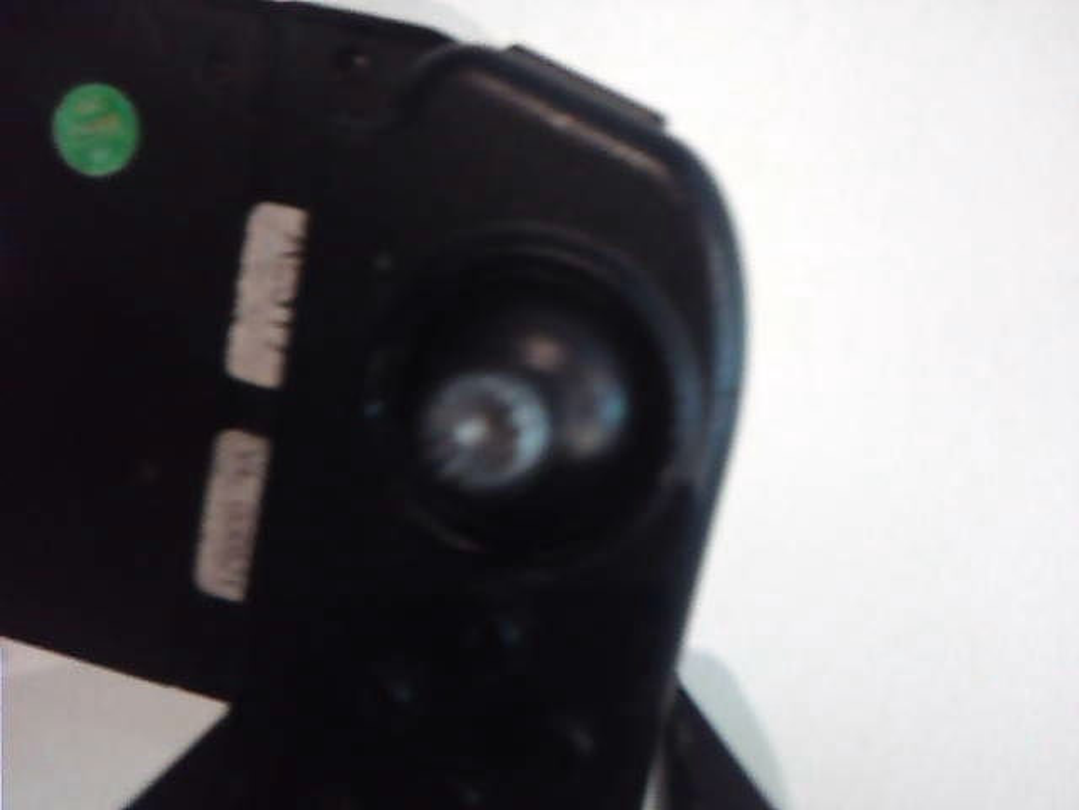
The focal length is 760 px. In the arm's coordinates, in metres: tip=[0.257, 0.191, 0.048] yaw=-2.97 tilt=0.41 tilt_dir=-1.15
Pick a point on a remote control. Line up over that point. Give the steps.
Remote control: pixel (370, 422)
Spot straight below the gripper: (477, 701)
Offset right in the image: about -0.007 m
Offset up in the image: about 0.038 m
Image right, in the arm's axes = (cos(yaw), sin(yaw)) = (cos(-2.97), sin(-2.97)) = (-0.985, -0.171)
Image up, in the arm's axes = (-sin(yaw), cos(yaw)) = (0.171, -0.985)
Move = offset right * image right + offset up * image up = -0.007 * (-0.985, -0.171) + 0.038 * (0.171, -0.985) = (0.013, -0.036) m
Target = tip + move = (0.257, 0.191) + (0.013, -0.036) = (0.270, 0.155) m
Distance to move = sqrt(0.013^2 + (-0.036)^2) = 0.038 m
Lined up to begin with (within 0.02 m)? 0.038 >= 0.02, so no
